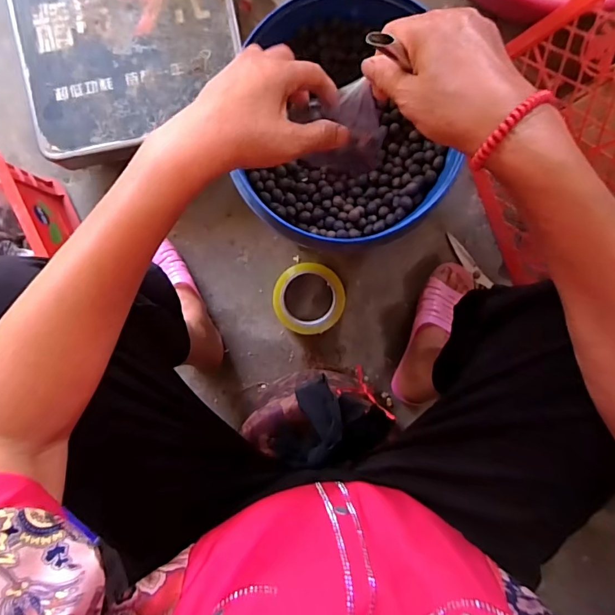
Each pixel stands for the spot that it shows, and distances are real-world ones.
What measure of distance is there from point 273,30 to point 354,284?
378mm

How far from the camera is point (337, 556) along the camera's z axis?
265 millimetres

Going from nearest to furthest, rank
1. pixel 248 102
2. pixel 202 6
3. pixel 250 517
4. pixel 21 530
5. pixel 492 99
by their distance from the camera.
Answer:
pixel 21 530, pixel 492 99, pixel 248 102, pixel 250 517, pixel 202 6

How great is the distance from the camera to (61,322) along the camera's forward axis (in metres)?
0.23

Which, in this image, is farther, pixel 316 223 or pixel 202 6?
pixel 202 6

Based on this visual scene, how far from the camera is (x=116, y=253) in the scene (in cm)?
24.2

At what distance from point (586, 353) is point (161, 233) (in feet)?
0.90

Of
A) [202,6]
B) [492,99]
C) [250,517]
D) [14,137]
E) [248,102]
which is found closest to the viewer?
[492,99]

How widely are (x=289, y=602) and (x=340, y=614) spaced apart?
0.03 metres

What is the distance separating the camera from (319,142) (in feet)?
1.00

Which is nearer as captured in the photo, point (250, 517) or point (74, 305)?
point (74, 305)

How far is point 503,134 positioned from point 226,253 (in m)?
0.53

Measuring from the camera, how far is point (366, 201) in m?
0.52

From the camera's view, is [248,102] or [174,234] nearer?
[248,102]

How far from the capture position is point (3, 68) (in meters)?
0.66

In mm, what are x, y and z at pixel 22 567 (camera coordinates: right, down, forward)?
(-132, 120, 197)

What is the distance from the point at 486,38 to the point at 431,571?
12.52 inches

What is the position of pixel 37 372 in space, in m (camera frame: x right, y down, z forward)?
(-0.150, 0.036, 0.231)

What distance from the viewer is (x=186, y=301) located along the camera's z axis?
24.77 inches

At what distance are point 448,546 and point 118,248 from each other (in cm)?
27.7

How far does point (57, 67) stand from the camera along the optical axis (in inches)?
22.68

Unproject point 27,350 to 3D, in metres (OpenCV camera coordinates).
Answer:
(-0.153, 0.023, 0.227)

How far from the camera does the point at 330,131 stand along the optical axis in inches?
12.00
